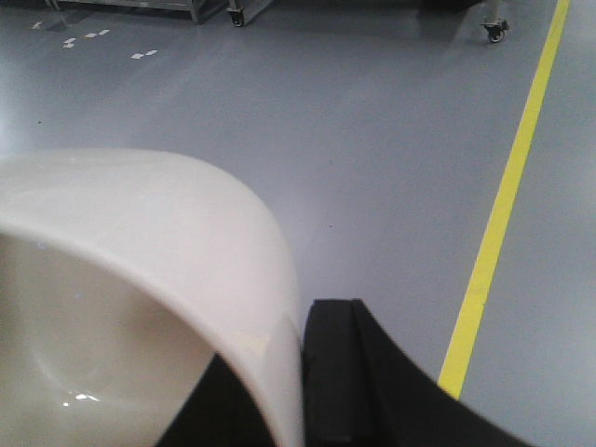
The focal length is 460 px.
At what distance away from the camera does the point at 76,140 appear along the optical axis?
205.1 centimetres

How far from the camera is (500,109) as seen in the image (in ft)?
5.71

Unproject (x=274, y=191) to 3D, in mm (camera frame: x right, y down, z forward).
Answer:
(-77, -62, 1617)

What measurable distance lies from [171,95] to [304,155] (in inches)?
33.36

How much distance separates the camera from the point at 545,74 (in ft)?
6.08

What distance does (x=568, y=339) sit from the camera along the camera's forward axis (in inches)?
43.50

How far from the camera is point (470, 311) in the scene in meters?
1.19

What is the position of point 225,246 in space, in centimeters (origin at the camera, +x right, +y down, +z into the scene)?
(-1.7, 0.9, 11.1)

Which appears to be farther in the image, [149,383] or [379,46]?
[379,46]

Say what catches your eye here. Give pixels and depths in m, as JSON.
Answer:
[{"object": "cream-white glossy plastic bin", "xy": [141, 214], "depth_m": 0.102}]

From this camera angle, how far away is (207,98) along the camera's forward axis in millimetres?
2130

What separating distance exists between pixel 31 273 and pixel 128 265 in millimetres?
89

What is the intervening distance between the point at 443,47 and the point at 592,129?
2.573 feet

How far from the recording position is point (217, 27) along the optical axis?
2656 millimetres

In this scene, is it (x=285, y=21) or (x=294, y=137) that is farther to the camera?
(x=285, y=21)

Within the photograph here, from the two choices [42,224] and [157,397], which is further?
[157,397]

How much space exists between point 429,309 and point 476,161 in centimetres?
61.0

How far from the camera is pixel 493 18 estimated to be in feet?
6.57
